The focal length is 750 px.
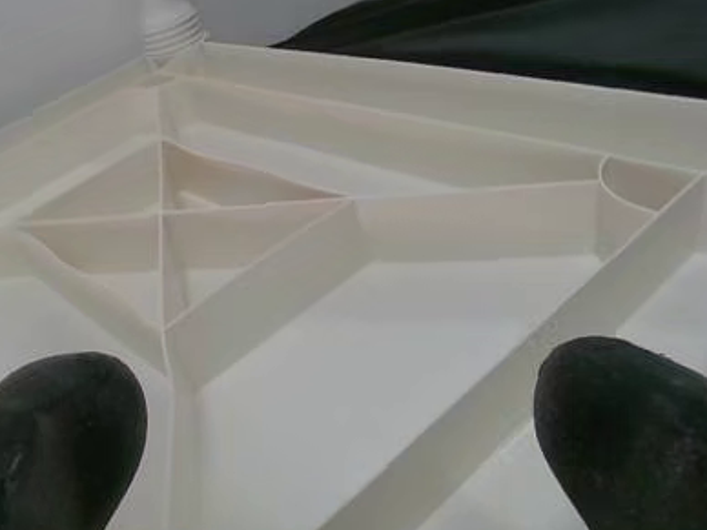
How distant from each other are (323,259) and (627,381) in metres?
0.189

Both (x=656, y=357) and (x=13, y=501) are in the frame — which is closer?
(x=13, y=501)

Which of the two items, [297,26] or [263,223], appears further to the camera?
[297,26]

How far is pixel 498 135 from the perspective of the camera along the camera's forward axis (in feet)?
1.025

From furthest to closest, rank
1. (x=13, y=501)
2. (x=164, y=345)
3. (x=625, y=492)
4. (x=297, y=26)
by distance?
1. (x=297, y=26)
2. (x=164, y=345)
3. (x=625, y=492)
4. (x=13, y=501)

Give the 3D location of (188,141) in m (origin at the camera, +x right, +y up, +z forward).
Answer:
(-0.106, 0.079, 0.473)

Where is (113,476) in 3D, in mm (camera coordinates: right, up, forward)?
(-30, -27, 90)

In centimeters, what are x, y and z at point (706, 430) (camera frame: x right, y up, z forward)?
(3.4, -1.6, 7.3)

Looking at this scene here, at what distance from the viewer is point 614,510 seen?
0.086 m

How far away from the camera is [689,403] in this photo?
0.077 meters

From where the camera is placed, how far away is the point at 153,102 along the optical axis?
0.503 meters

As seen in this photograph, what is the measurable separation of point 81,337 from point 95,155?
23.4 centimetres

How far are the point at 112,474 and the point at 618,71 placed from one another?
0.392 m

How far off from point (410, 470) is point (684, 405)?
9.4 centimetres

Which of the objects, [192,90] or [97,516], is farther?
[192,90]

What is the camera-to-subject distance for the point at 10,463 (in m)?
0.063

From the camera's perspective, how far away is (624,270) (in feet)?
0.694

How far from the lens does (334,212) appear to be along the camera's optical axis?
27.0 centimetres

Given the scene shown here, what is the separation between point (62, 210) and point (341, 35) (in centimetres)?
30.6

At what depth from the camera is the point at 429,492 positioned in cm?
16.6

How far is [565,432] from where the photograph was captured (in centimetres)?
9.7

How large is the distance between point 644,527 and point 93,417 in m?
0.063

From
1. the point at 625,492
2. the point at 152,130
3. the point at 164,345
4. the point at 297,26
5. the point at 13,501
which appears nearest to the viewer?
the point at 13,501
